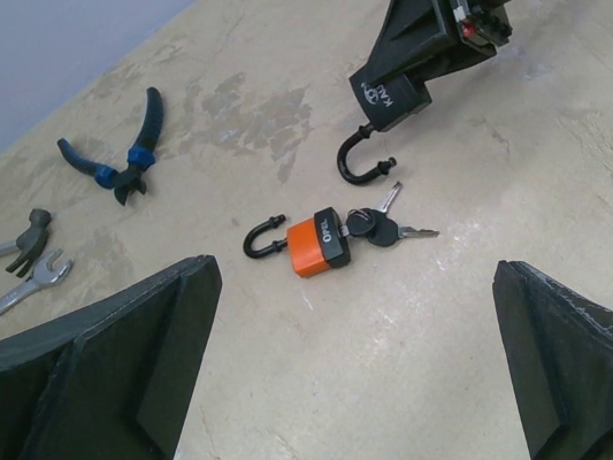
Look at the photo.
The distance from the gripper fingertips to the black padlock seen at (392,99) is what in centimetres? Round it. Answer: approximately 26 cm
